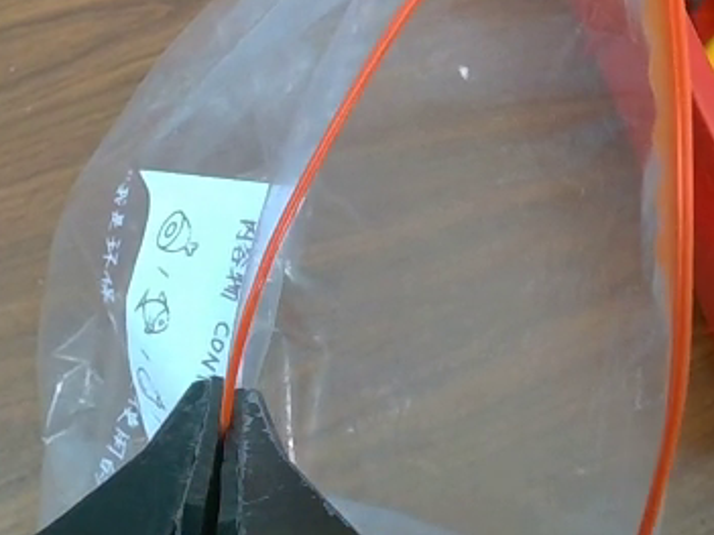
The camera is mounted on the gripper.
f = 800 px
Estimate the distance from the camera to the spot at pixel (538,464). Reply in plain English.
=> 358 mm from the camera.
How far does the spot at pixel (151,47) sit from the spot at pixel (527,470)? Reply in plain English.
=> About 259 mm.
Work out how far the spot at pixel (440,279) is from the camera's viewpoint. Reply in plain English.
=> Somewhere near 369 mm.
The spot at pixel (440,279) and the spot at pixel (64,310): distance? Reply in plain English.
=> Roughly 168 mm.
Guess how far the spot at pixel (487,517) is from the lens. Reply in plain English.
=> Roughly 348 mm from the viewpoint.
In this picture, how far from the camera is the spot at pixel (527,470)? Reply in plain English.
=> It's roughly 357 mm from the lens.
